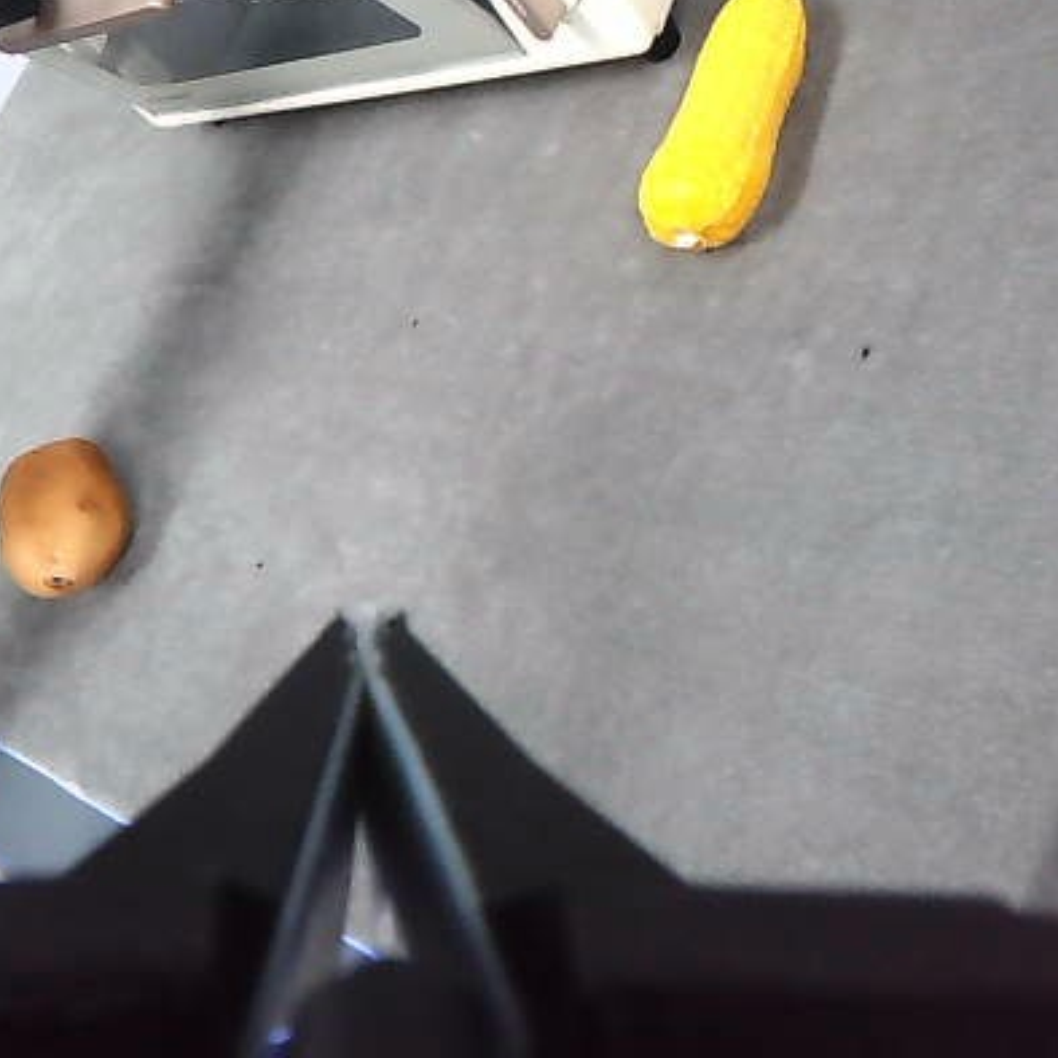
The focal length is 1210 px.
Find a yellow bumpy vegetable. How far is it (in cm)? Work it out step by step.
Location: (704, 183)
Edge pixels: (686, 96), (778, 139)
Apparent span = √((778 − 686)² + (139 − 96)²) = 102 px
True span ≈ 4.0 cm
Distance = focal length × true span ÷ apparent span = 1210 × 4.0 ÷ 102 = 47.5 cm
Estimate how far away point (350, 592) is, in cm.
51.4
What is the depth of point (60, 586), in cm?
58.0
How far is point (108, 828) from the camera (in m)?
0.533
